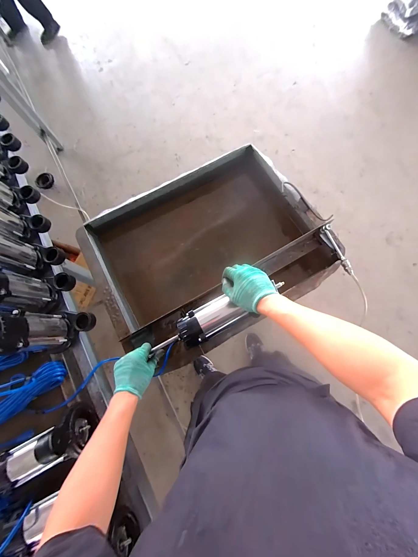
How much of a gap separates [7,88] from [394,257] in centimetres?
291.1

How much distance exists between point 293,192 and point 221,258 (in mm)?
359

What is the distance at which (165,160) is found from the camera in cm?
182.5

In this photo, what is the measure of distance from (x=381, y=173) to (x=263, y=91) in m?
1.291

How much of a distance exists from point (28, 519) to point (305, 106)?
112.61 inches

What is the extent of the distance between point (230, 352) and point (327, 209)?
133.6 cm

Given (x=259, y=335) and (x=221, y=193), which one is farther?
(x=259, y=335)

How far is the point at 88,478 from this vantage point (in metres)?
0.376

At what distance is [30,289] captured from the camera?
61.6 centimetres

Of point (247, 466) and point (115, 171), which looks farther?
point (115, 171)

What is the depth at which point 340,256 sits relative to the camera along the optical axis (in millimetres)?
675

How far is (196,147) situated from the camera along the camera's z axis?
1.813 meters

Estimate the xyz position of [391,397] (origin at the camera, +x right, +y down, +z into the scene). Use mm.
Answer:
(244, 159, 284)

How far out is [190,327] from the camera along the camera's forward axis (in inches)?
22.14

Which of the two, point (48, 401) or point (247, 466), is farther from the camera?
point (48, 401)

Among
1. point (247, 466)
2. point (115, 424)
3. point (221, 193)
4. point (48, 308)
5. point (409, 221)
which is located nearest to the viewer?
point (247, 466)

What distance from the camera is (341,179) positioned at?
170.8 cm

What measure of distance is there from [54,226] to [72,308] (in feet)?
4.331

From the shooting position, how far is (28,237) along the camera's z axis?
720 millimetres

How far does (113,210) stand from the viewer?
2.571 ft

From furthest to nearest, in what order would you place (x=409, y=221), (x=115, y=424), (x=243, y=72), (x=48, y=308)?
(x=243, y=72) > (x=409, y=221) > (x=48, y=308) > (x=115, y=424)

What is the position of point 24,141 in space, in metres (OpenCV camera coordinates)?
(-1.576, -1.168, 1.811)

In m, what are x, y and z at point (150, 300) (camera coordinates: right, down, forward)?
(-0.266, 0.101, 0.958)
